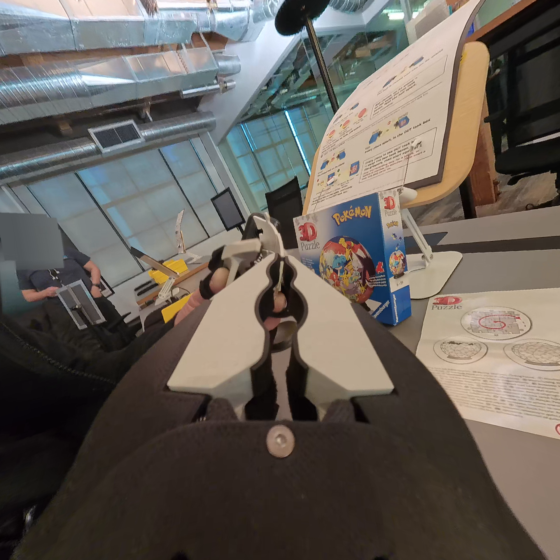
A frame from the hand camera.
the white stand seen at x=435, y=269 z-depth - 45 centimeters
depth reading for the paper leaflet seen at x=500, y=349 - 26 centimeters
lens-to-point x=399, y=281 distance - 35 centimeters
camera range to the blue puzzle box seen at x=355, y=261 - 38 centimeters
point x=393, y=260 depth (from camera) - 34 centimeters
point x=122, y=256 depth value - 464 centimeters
closer to viewer point x=159, y=245 vs point x=547, y=18 - point x=547, y=18
lens-to-point x=107, y=245 distance - 450 centimeters
